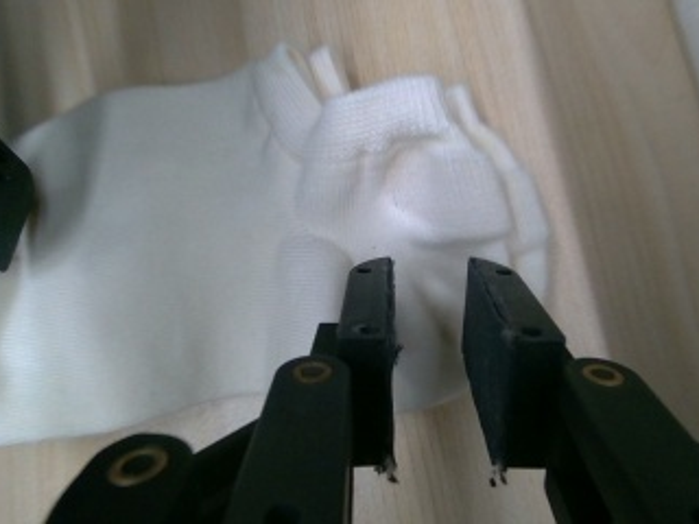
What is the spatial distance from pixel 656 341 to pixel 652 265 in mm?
19

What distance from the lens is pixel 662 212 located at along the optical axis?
0.382 ft

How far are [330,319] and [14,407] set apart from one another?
2.78 inches

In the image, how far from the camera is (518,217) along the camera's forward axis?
122 mm

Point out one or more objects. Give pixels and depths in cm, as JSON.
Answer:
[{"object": "ribbed cuff", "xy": [383, 132], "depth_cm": 12.3}, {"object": "sock", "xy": [169, 263], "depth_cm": 13.1}]

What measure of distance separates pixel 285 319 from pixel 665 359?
9.5 centimetres

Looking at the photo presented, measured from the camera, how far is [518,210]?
0.122m

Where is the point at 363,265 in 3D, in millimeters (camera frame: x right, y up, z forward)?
(3, -1, 98)

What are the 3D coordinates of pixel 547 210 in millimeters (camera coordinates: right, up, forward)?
(52, 13, 121)

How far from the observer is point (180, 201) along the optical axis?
5.27 inches

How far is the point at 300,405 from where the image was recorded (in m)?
0.063

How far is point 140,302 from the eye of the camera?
12.9 cm

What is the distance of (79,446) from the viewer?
11.8 cm

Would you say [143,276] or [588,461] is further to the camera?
[143,276]

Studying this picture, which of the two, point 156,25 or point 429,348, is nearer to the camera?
point 429,348

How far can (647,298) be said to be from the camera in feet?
0.378

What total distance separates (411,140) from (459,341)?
5.4cm

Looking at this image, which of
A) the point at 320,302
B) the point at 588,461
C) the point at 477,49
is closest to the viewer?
the point at 588,461
